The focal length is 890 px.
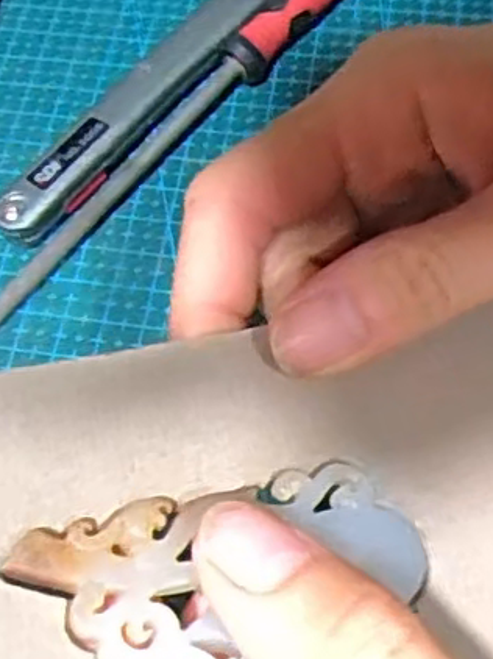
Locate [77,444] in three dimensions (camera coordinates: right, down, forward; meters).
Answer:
(-0.027, 0.018, 0.146)

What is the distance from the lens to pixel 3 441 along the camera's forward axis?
5.63 inches

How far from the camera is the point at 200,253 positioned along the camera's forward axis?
16.6 cm

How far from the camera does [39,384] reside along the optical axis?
149 millimetres

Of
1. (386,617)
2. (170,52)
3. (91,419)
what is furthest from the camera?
(170,52)

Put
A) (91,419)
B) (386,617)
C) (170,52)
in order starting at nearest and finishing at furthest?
(386,617), (91,419), (170,52)

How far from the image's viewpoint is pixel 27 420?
5.73 inches

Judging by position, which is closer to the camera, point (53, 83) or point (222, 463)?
point (222, 463)

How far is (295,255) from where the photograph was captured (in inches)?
6.96

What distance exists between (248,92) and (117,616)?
0.521 ft

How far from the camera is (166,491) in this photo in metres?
0.147

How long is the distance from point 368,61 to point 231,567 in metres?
0.099

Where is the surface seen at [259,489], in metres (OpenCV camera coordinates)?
(0.002, 0.026, 0.152)

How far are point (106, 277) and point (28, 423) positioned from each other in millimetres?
87

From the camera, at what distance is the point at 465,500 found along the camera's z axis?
16.1 centimetres

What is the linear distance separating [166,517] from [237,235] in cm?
5.3

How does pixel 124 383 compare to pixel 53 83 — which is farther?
pixel 53 83

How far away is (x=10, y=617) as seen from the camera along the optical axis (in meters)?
0.132

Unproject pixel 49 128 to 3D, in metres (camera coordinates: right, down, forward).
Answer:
(-0.056, -0.057, 0.250)

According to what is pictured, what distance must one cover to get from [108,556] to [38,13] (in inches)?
7.53

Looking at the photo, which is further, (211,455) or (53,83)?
(53,83)

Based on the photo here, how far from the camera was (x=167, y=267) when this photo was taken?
0.747 feet

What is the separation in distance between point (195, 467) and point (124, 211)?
104 mm
